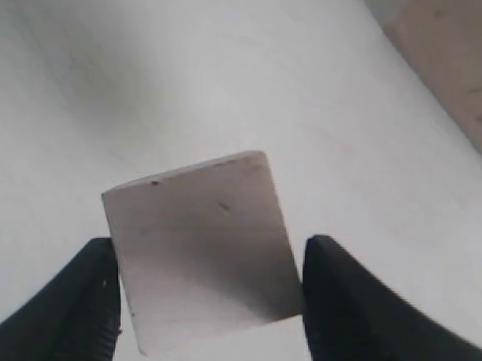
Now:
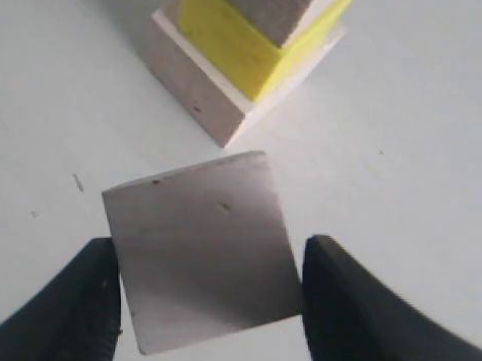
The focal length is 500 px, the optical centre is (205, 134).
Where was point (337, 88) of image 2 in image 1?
out of view
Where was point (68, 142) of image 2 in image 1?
[229, 147]
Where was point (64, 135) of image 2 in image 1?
[224, 134]
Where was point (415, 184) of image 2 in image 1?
out of view
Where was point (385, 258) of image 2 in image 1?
out of view
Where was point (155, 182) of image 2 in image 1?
moved
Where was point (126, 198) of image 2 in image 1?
moved
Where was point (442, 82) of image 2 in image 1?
out of view
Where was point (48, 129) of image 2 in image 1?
[199, 121]
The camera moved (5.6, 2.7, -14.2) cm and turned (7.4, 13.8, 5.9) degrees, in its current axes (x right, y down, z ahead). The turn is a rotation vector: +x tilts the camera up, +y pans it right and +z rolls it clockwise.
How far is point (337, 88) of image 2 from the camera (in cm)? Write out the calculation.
In image 1: out of view, so can't triangulate
Depth: about 36.6 cm
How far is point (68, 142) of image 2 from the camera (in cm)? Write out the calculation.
In image 1: (229, 147)
Lens distortion: small
Without the rotation = (229, 147) rotated by (-7.4, -13.8, -5.9) degrees = (112, 217)
Parallax in y = 217 - 142 = 75 px
Pixels from centre = 217 - 134 = 83 px
Depth = (focal length * move down - pixels from centre * move ahead) / parallax = (500 * 2.7 - 83 * (-14.2)) / 75 = (1350 - (-1178.6)) / 75 = 2528.6 / 75 = 33.7 cm
